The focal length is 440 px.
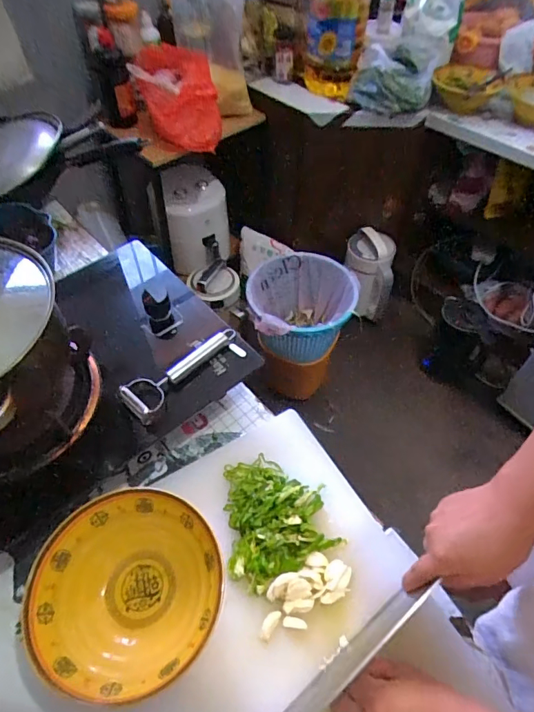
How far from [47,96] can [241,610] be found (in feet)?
4.586

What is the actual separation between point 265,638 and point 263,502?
13.8 cm

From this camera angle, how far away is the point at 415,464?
150.6cm

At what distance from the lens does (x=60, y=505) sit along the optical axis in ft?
1.826

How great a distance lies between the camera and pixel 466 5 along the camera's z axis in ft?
4.605

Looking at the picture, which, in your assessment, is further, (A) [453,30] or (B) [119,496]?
(A) [453,30]

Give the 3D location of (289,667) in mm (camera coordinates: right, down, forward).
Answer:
(23, 317, 449)

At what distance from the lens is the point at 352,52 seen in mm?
1329

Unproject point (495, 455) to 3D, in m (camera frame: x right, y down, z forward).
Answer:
(0.757, 0.329, 1.463)

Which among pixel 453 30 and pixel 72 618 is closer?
pixel 72 618

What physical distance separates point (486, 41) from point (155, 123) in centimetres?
102.9

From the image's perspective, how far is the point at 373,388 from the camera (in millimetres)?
1550

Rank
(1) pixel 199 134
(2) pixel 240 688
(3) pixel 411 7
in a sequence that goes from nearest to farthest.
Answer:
(2) pixel 240 688 → (1) pixel 199 134 → (3) pixel 411 7

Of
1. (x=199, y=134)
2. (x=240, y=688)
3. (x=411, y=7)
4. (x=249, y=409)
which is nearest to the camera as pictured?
(x=240, y=688)

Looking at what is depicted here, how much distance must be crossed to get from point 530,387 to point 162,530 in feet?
4.038

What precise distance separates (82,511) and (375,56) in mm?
1379

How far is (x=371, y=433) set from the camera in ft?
4.874

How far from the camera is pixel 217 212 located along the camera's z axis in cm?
156.2

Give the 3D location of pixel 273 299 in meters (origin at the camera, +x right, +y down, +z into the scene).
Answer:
(0.020, -0.172, 1.329)

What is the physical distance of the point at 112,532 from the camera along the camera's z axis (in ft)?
1.606

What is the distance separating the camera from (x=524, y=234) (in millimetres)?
1434

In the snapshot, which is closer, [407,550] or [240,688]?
[240,688]

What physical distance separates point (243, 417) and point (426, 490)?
42.72 inches
